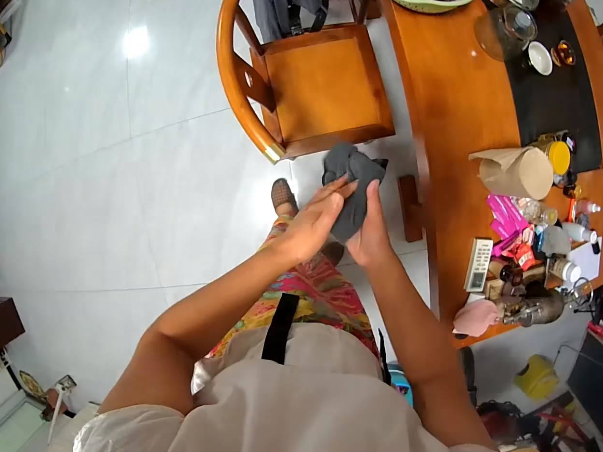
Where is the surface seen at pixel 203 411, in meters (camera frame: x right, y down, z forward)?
(-0.089, 0.167, 0.217)

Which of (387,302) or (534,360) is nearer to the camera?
(387,302)

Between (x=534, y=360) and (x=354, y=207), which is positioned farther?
(x=534, y=360)

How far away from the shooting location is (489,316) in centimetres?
55.9

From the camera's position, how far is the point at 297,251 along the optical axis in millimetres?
396

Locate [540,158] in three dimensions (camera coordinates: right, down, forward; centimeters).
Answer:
(42.5, -11.3, 39.1)

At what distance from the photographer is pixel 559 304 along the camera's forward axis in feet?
1.463

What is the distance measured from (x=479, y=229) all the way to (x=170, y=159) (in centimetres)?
127.1

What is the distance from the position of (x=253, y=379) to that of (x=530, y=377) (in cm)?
203.1

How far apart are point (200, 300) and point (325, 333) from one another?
0.191 metres

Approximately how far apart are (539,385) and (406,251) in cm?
150.4

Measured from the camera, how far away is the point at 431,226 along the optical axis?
0.594m

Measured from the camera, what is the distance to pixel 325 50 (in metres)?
0.795

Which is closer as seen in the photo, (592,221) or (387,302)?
(387,302)

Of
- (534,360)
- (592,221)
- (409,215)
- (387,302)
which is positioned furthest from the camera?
(534,360)

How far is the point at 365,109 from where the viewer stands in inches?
31.91

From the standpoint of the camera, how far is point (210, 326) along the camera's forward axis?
1.216ft

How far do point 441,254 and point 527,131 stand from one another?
0.366 meters

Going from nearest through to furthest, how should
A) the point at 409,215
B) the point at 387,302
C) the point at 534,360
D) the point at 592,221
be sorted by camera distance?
the point at 387,302
the point at 592,221
the point at 409,215
the point at 534,360

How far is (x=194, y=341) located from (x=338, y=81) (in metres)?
0.781

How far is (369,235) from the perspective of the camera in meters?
0.429

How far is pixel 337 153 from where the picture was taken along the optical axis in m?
0.498

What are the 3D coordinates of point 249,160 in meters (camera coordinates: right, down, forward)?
(-0.229, -0.280, 1.253)
